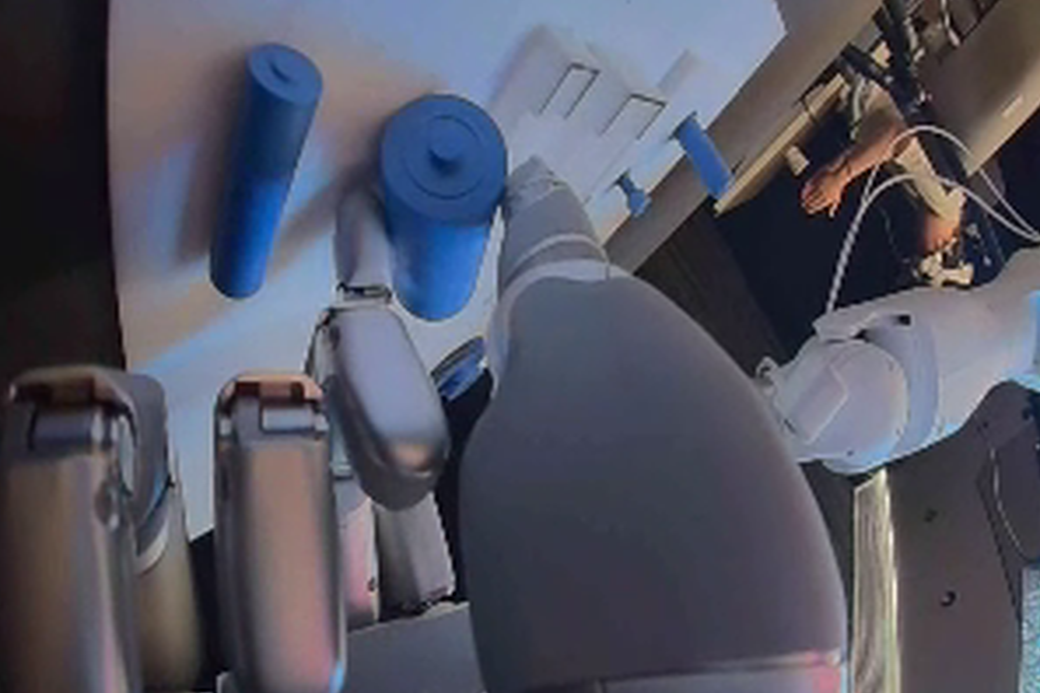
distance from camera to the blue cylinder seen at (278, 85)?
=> Approximately 7.3 cm.
